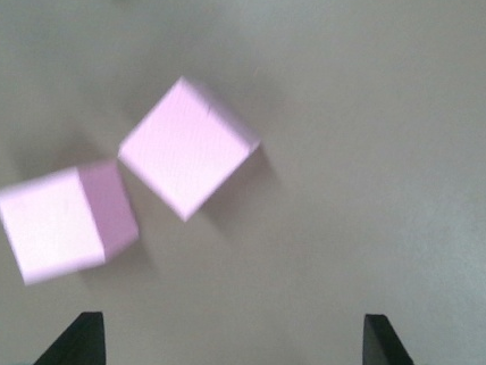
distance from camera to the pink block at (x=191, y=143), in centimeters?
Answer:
Roughly 26.9 centimeters.
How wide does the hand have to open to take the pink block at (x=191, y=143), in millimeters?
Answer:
It measures about 61 millimeters.
